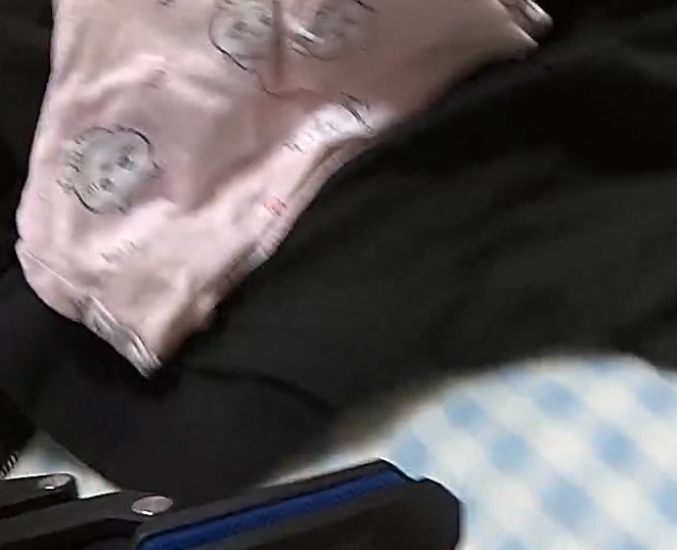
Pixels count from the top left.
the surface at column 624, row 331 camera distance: 0.212 m
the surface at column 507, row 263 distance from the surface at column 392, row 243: 0.046 m
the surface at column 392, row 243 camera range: 0.252 m
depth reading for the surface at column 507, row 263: 0.243 m
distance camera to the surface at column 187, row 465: 0.228 m
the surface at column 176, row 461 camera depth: 0.230 m
